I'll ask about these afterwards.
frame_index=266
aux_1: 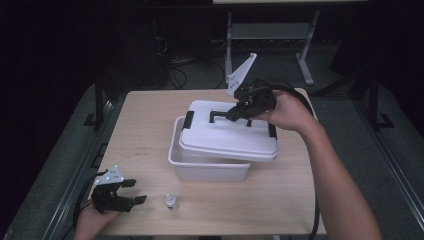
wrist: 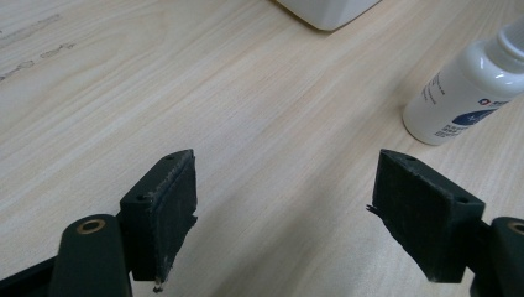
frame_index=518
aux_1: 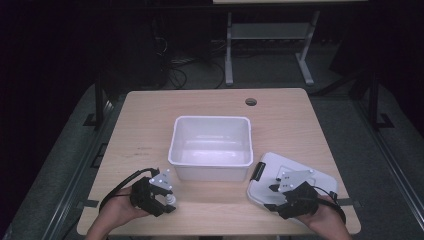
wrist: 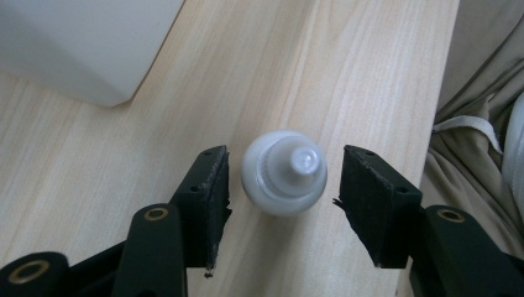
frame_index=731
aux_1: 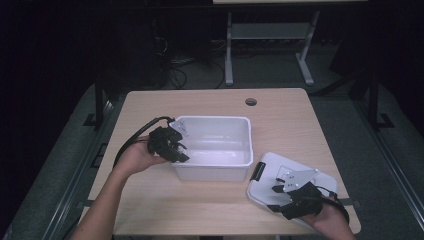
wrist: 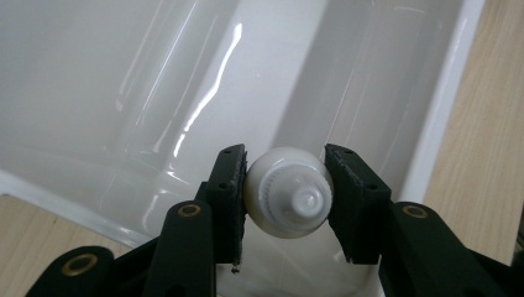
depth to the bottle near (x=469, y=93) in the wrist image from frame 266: 11.6 cm
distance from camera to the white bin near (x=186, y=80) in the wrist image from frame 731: 22.7 cm
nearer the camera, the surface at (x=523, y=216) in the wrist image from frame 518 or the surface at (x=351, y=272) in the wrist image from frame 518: the surface at (x=351, y=272) in the wrist image from frame 518
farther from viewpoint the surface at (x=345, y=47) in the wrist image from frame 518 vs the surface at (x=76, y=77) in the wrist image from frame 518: the surface at (x=345, y=47) in the wrist image from frame 518
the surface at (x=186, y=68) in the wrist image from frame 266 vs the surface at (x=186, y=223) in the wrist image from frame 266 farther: the surface at (x=186, y=68) in the wrist image from frame 266
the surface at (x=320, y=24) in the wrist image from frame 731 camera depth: 23.4 cm
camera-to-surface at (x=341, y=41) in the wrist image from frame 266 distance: 18.4 cm
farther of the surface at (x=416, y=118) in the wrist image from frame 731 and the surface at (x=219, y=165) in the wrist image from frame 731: the surface at (x=416, y=118) in the wrist image from frame 731
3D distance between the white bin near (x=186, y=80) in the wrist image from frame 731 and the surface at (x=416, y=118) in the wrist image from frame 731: 19.5 cm
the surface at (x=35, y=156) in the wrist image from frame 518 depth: 13.5 cm
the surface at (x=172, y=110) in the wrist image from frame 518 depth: 14.3 cm
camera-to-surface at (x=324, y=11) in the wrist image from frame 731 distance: 23.6 cm
